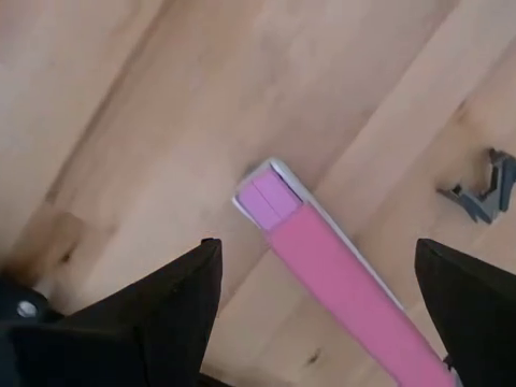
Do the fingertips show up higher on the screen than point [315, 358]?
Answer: Yes.
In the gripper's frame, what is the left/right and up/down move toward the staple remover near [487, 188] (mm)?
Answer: The gripper should go 129 millimeters right and 23 millimeters down.
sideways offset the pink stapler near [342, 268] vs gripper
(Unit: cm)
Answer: For the pink stapler near [342, 268]: 1.6 centimeters right.
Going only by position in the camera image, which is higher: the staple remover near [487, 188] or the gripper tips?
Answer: In the camera image, the staple remover near [487, 188] appears higher than the gripper tips.
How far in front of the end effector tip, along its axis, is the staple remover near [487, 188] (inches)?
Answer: 5.4 inches from the fingertips.
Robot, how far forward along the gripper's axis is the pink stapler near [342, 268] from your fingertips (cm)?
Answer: Roughly 5.9 centimeters ahead of the tips.
